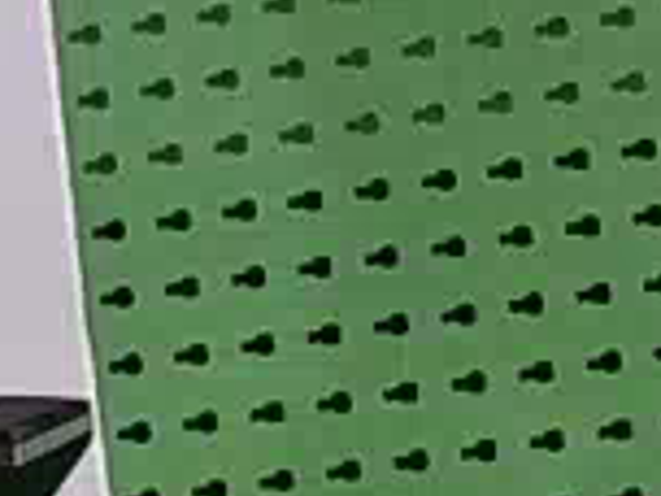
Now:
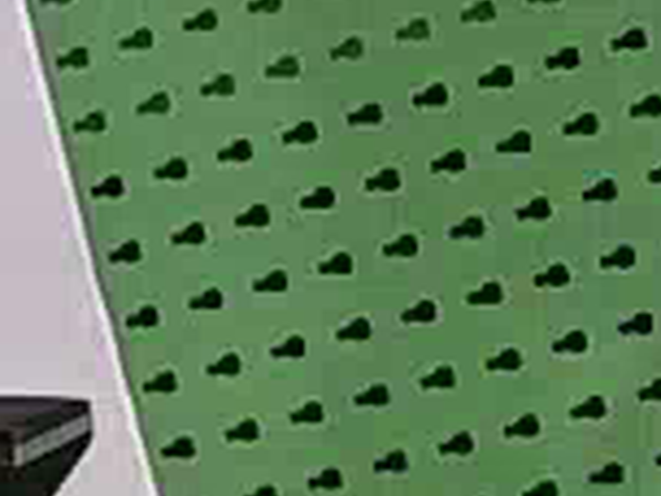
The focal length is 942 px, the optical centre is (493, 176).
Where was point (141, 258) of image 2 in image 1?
[134, 304]
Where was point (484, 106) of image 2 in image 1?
[491, 195]
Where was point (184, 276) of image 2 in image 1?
[173, 327]
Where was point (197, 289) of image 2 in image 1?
[185, 341]
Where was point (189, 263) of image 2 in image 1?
[179, 314]
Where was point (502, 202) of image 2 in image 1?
[496, 292]
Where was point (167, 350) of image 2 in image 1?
[146, 399]
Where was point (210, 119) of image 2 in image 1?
[220, 175]
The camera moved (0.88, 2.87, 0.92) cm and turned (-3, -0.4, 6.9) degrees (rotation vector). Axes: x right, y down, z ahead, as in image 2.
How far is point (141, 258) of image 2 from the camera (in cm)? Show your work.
In image 1: (134, 304)
Lens distortion: small
Without the rotation = (134, 304) rotated by (3, 0.4, -6.9) degrees = (159, 295)
Parallax in y = 295 - 258 = 37 px
Pixels from centre = 295 - 176 = 119 px
Depth = (focal length * move down - pixels from centre * move ahead) / parallax = (942 * 2.87 - 119 * 0.92) / 37 = (2703.54 - 109.48) / 37 = 2594.06 / 37 = 70.1 cm
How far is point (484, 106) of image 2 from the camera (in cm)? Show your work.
In image 1: (491, 195)
Lens distortion: small
Without the rotation = (491, 195) rotated by (3, 0.4, -6.9) degrees = (497, 145)
Parallax in y = 145 - 106 = 39 px
Pixels from centre = 145 - 176 = -31 px
Depth = (focal length * move down - pixels from centre * move ahead) / parallax = (942 * 2.87 - (-31) * 0.92) / 39 = (2703.54 - (-28.52)) / 39 = 2732.06 / 39 = 70.1 cm
